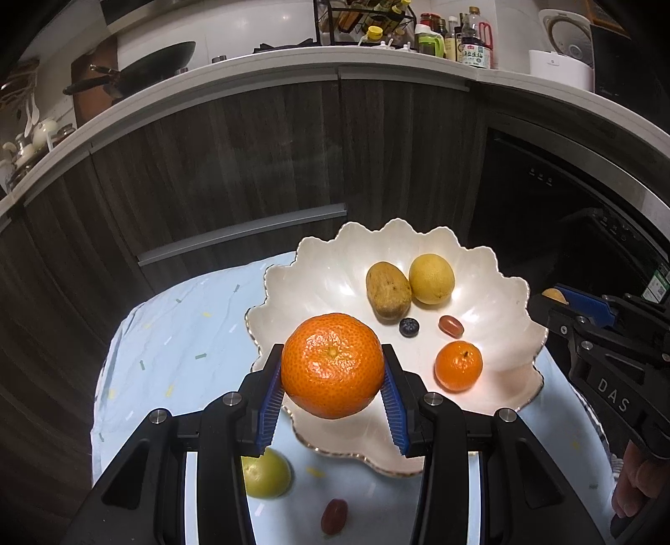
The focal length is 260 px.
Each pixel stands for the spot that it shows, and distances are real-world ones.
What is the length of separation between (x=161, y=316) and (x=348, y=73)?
567 mm

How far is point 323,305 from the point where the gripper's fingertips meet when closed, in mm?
167

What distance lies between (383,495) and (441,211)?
738 mm

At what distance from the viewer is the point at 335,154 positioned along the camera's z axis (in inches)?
20.80

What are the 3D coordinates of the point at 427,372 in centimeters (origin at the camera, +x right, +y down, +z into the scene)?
(9.4, 8.5, 23.0)

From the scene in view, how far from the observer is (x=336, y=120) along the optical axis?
1.549ft

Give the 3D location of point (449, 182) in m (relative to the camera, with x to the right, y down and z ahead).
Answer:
(0.337, -0.295, 0.644)

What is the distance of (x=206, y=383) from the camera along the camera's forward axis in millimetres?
239

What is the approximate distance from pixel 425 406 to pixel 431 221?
29.54 inches

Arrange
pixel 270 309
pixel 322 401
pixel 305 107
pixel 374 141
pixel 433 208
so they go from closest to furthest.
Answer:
pixel 322 401
pixel 270 309
pixel 305 107
pixel 374 141
pixel 433 208

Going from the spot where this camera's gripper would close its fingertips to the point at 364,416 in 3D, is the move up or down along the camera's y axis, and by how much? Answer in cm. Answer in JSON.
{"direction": "down", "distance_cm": 7.9}

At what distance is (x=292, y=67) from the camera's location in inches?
14.47

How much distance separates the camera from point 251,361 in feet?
0.852

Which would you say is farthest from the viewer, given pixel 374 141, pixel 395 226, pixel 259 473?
pixel 374 141

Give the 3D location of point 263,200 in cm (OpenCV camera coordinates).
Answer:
(-16.0, -19.7, 56.0)

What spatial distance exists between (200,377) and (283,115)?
49.4 centimetres

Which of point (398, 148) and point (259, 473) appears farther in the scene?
point (398, 148)

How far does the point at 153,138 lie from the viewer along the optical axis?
0.378m

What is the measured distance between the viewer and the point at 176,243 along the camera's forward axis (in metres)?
0.561

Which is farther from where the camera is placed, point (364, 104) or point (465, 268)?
point (364, 104)

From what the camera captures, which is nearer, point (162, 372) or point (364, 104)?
point (162, 372)

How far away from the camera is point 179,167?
44.5 cm

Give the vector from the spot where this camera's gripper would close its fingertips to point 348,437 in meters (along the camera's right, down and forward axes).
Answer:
(0.013, 0.081, 0.042)

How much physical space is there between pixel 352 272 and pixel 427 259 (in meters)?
0.094

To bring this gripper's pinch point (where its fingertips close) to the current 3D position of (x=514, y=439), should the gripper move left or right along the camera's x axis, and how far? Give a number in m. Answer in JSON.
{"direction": "right", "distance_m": 0.050}

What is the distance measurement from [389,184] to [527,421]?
0.590m

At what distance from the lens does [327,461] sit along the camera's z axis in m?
0.182
